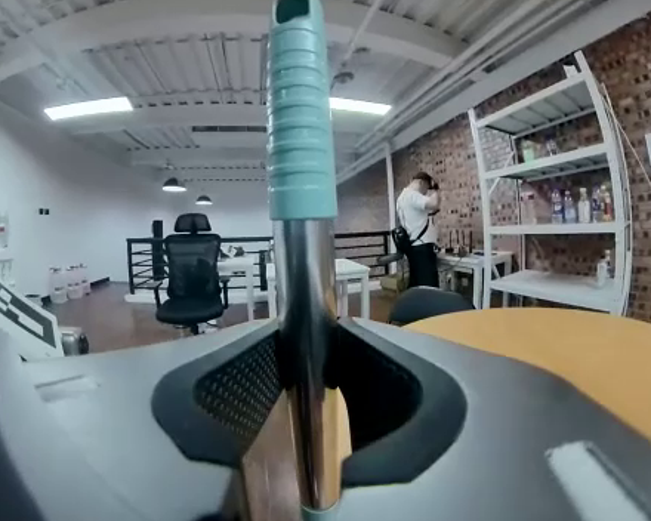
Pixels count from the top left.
What's the camera's distance to point (351, 277)? -> About 1.8 m from the camera.
How far does the camera sit from point (349, 141)? -> About 4.0 m from the camera.
I'd like the distance from the camera to point (428, 190). -> The depth is 2.0 m.
What is the depth value of point (123, 114)? -> It's about 2.2 m away.
Is point (233, 114) or point (193, 145) the nearer one? -> Point (233, 114), it seems.
